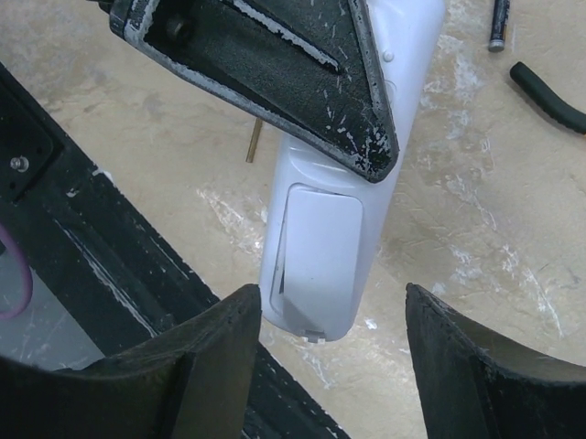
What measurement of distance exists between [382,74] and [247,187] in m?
0.205

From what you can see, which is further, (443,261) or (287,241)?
(443,261)

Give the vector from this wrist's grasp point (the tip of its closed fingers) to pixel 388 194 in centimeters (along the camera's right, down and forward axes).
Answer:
(2.0, -3.7, -0.5)

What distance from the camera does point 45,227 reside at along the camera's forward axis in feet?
1.196

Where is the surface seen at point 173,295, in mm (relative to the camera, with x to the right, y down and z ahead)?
(-94, 61, 328)

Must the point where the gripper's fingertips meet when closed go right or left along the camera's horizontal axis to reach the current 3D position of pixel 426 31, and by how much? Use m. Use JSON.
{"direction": "right", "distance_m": 0.026}

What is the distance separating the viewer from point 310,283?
0.505 ft

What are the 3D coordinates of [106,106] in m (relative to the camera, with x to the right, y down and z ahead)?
(-0.152, -0.093, 0.345)

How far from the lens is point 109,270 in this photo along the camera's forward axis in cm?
34.6

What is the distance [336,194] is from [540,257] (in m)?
0.184

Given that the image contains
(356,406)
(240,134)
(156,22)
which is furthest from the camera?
(240,134)

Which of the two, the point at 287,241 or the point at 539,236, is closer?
the point at 287,241

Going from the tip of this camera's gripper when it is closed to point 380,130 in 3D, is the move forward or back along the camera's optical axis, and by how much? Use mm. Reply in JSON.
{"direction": "back", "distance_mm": 30}

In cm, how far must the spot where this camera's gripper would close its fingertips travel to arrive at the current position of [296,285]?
1.6

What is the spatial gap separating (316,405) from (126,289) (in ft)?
0.589

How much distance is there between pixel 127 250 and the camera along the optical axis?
13.44 inches

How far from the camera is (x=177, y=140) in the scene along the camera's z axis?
1.068 ft

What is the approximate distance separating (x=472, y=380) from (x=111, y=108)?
0.349m

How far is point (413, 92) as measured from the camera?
0.123m

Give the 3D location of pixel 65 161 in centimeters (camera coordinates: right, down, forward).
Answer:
(-19.2, -4.9, 36.0)

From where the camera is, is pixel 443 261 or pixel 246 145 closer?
pixel 443 261

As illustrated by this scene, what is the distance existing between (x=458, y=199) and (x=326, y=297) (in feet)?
0.496

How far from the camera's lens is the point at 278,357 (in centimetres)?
30.0

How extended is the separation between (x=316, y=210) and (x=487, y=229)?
0.545 feet

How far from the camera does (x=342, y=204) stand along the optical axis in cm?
13.9

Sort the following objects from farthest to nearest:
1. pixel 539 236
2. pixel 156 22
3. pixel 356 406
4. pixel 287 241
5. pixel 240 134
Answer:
pixel 240 134 → pixel 356 406 → pixel 539 236 → pixel 287 241 → pixel 156 22

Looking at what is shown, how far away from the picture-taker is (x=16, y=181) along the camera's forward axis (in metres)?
0.367
